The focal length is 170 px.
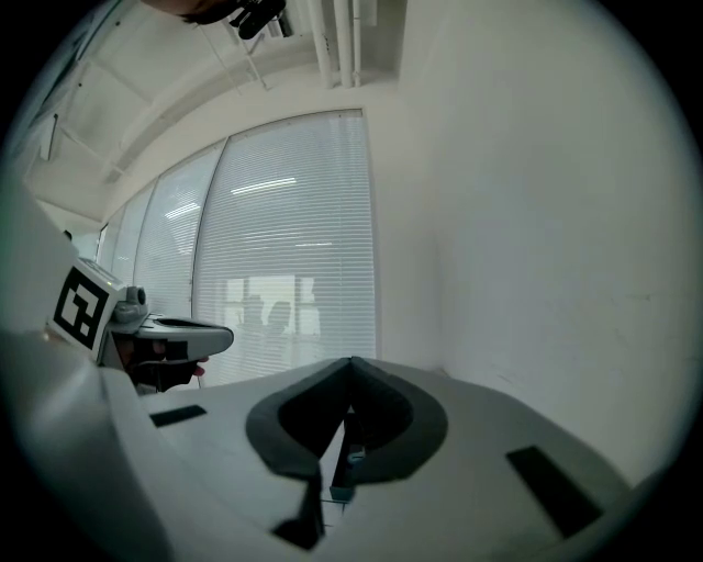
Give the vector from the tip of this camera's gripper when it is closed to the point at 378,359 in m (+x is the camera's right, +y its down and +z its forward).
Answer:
(0.118, 0.289, 0.544)

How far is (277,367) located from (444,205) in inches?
40.43

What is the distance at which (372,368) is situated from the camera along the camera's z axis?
86 mm

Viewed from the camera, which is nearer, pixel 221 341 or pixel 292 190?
pixel 221 341

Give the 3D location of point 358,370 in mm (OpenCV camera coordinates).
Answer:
(4, 54, 90)

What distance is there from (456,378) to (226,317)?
1.078m

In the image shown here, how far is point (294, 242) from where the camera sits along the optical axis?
752mm

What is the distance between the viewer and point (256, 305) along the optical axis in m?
0.731

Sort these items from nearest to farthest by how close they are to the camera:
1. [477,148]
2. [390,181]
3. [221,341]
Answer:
[221,341]
[477,148]
[390,181]

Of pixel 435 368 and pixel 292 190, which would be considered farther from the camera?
pixel 292 190

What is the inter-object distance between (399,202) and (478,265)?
0.462 m

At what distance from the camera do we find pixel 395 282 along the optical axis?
0.683 m

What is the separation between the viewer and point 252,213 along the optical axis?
30.81 inches

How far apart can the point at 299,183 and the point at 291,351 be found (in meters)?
0.840

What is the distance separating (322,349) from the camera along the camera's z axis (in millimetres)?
691

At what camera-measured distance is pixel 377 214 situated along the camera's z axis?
724 mm

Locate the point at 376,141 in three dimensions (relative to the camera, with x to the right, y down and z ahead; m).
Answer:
(0.138, -0.778, 0.777)

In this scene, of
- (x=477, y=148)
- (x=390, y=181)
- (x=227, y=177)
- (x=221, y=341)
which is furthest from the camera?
(x=227, y=177)

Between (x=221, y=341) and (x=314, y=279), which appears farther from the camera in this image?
(x=314, y=279)

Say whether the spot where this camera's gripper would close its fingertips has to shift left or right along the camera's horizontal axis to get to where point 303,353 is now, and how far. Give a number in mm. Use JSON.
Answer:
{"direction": "left", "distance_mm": 210}

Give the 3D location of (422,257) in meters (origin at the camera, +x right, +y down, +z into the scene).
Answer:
(0.306, -0.090, 0.686)

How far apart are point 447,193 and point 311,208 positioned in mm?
610

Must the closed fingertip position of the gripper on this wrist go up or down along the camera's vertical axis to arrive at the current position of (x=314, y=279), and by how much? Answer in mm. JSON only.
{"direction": "up", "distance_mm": 47}

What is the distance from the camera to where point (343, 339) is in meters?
0.692

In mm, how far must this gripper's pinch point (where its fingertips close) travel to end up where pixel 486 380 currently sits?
513

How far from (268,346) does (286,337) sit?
106 millimetres

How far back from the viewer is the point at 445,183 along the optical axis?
55.7 centimetres
